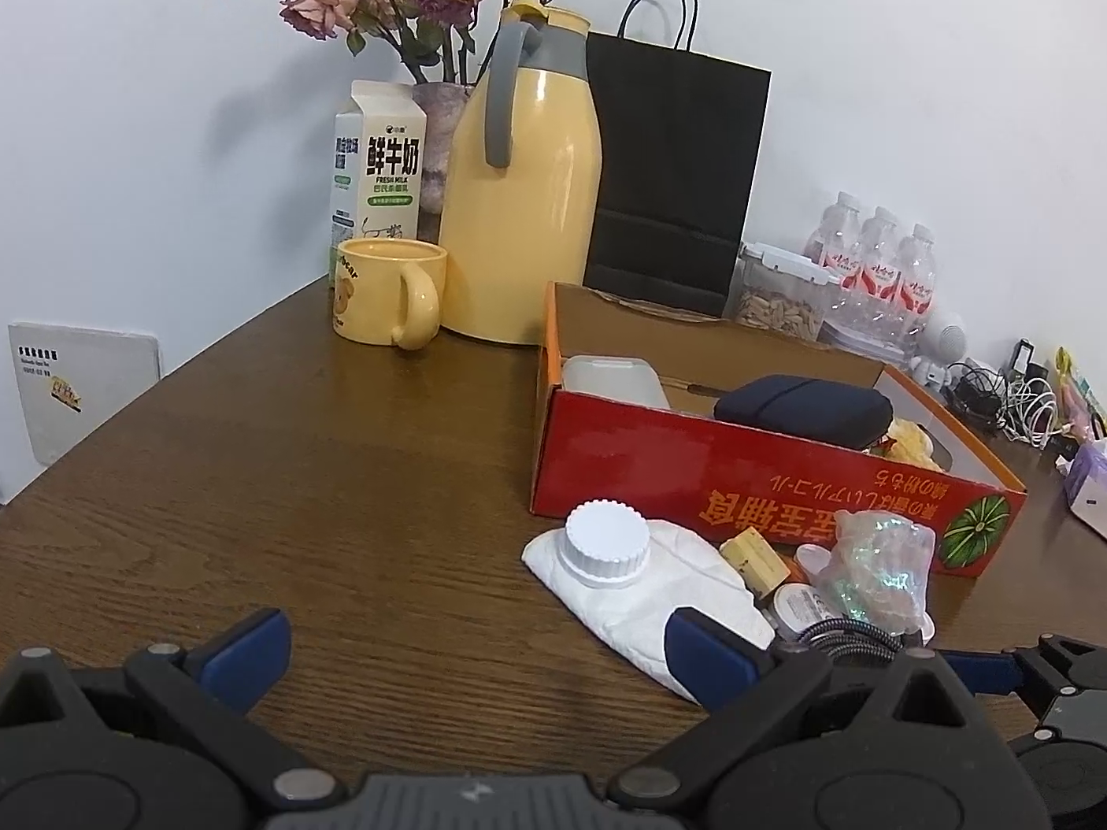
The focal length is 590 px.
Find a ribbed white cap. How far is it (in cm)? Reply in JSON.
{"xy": [602, 547], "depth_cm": 23.9}
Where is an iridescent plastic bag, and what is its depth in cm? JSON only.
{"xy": [874, 579], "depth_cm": 21.4}
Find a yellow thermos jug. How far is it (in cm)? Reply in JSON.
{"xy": [523, 164], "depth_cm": 43.2}
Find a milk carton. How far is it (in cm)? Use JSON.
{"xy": [379, 131], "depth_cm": 49.9}
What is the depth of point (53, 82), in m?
0.635
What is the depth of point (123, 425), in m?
0.325
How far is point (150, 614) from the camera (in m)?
0.206
